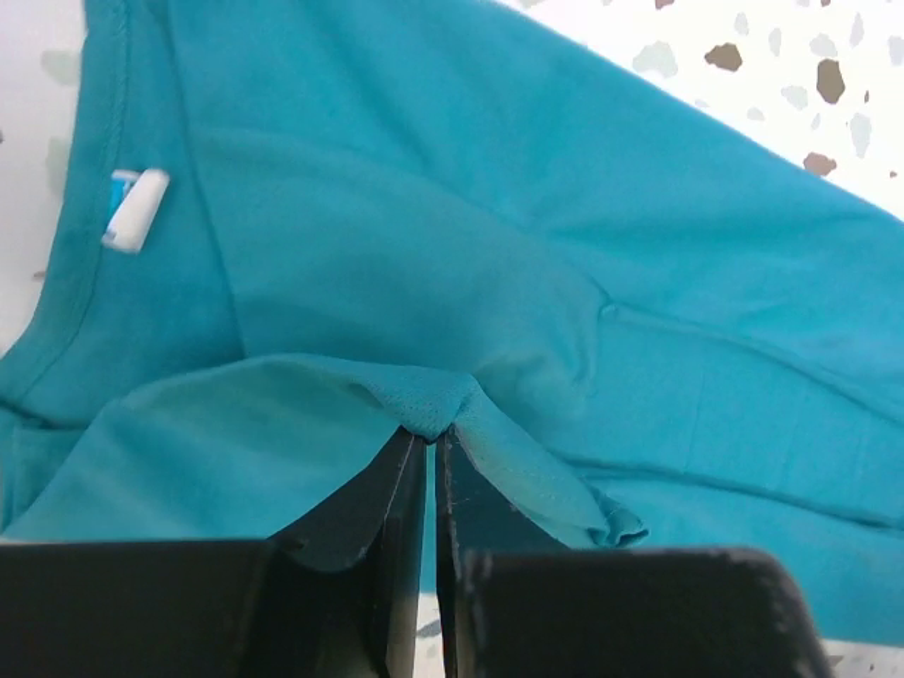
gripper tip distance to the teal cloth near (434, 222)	0.096 meters
